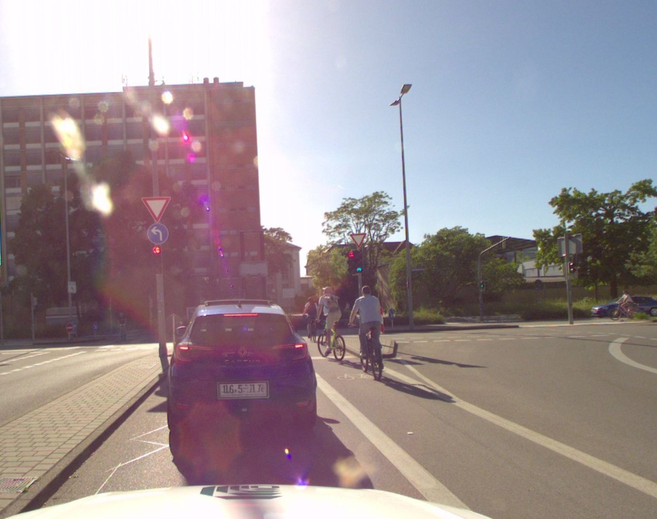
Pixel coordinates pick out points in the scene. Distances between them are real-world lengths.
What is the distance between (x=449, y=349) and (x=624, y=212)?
45.1m

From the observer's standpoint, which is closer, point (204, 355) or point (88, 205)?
point (204, 355)

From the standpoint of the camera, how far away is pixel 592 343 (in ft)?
51.9

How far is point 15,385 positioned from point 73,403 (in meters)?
3.78

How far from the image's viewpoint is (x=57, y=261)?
151 ft

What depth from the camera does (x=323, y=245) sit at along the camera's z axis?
73391 millimetres

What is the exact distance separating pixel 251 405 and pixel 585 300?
51.4 meters

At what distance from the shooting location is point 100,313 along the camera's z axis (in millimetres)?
61264

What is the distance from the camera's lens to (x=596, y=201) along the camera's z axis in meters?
51.9

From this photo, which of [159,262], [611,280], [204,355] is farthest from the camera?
[611,280]

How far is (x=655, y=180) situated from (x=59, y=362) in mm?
55281

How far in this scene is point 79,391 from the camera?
726 cm

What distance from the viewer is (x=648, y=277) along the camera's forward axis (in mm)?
46936

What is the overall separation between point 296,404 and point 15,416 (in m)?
3.94

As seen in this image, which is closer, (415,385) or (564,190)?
(415,385)

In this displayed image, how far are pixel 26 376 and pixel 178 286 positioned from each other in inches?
1970

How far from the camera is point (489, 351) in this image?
14.6 m

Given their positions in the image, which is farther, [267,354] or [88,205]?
[88,205]

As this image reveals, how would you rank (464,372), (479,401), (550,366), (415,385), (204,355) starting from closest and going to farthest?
(204,355)
(479,401)
(415,385)
(464,372)
(550,366)

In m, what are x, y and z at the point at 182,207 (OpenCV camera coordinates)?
(-17.22, -6.06, 54.72)

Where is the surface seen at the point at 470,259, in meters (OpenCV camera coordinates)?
(11.36, 0.14, 44.17)

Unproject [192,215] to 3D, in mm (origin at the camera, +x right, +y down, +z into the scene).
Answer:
(-16049, -5043, 54529)

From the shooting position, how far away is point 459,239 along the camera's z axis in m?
45.6
